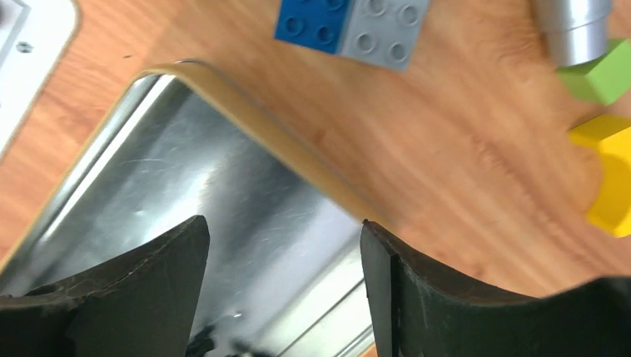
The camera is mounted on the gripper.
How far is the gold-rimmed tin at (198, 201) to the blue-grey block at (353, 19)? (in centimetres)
13.8 centimetres
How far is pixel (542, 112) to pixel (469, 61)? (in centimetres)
6.1 centimetres
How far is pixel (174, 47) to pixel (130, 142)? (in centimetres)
6.0 centimetres
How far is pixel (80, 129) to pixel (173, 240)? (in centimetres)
13.3 centimetres
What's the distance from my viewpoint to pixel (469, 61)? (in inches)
8.4 inches
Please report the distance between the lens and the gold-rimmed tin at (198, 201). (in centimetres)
22.0 centimetres
